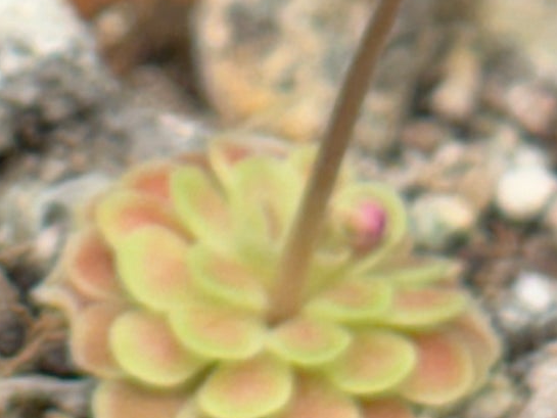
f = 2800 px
Given 21 centimeters, is the succulent leaf rosette at [238, 335] nearer the camera than that? Answer: Yes.
Is the surface at [188, 198] at a shallower depth than the surface at [537, 13]? Answer: Yes.
Estimate the distance from the camera to the surface at [518, 157]. [centimeters] Tell me briefly. Answer: Around 19.1 centimeters.
